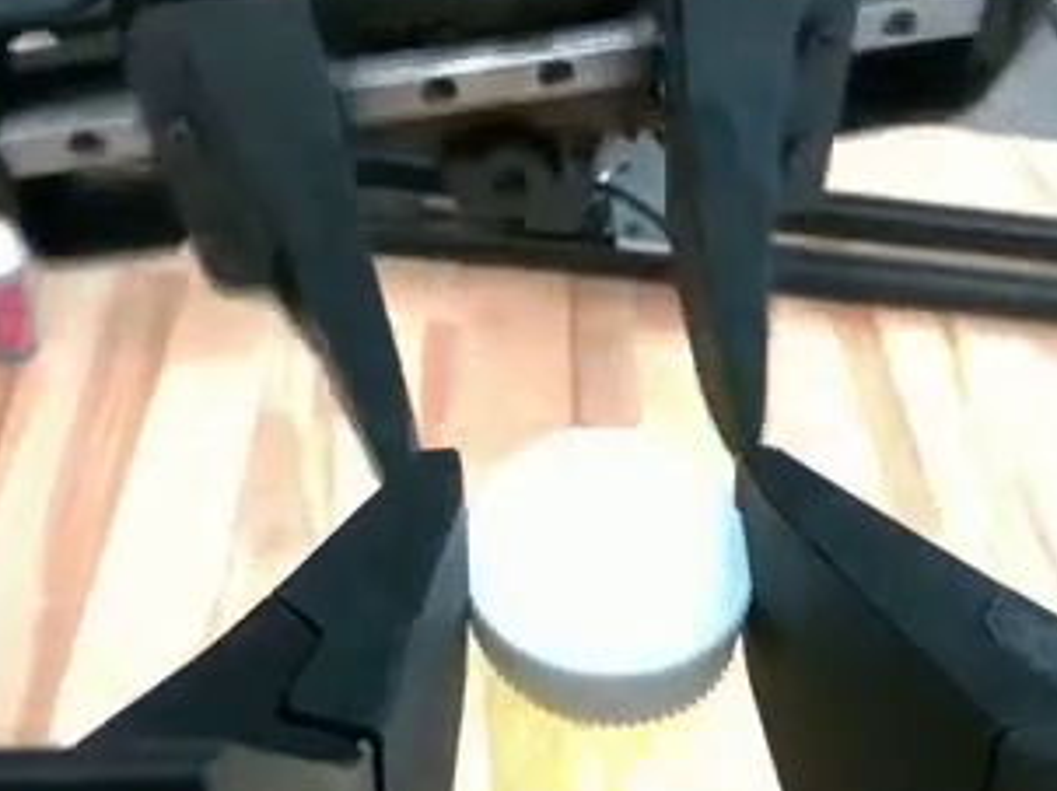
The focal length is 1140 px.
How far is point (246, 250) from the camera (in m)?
0.191
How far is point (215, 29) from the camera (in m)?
0.166
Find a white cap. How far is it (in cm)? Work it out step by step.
Location: (607, 523)
Edge pixels: (609, 428), (609, 719)
Size in the image = 719 - 428 = 291 px
Physical size: about 2.6 cm
Distance = focal length * physical size / size in the image = 1140 * 2.6 / 291 = 10.2 cm
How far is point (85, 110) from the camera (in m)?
0.189
